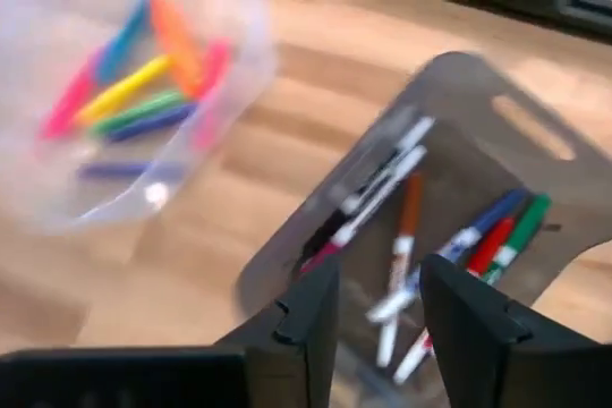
Hey, in this wrist-cam shot, is the red marker at <482, 258> down or up from the pink marker at <78, 91>?
Options: up | down
down
Which 3D move takes the purple marker at <169, 117> to the pink marker at <78, 91>, stated as camera left/right, up/down and forward/back distances?
Options: left by 8 centimetres; down by 2 centimetres; forward by 1 centimetre | right by 8 centimetres; up by 2 centimetres; forward by 1 centimetre | right by 8 centimetres; down by 2 centimetres; forward by 1 centimetre | left by 8 centimetres; up by 2 centimetres; forward by 1 centimetre
left by 8 centimetres; up by 2 centimetres; forward by 1 centimetre
With the blue marker at <467, 237> as the fixed target, is the purple marker at <169, 117> moved down or up in the image?
Options: up | down
down
Toward which side of the image, left or right, must the red marker at <482, 258> move to be horizontally centred?
Options: left | right
left
Horizontally in the photo, is the path from the blue marker at <467, 237> to the purple marker at <169, 117> to the right or to the left?
Options: right | left
left
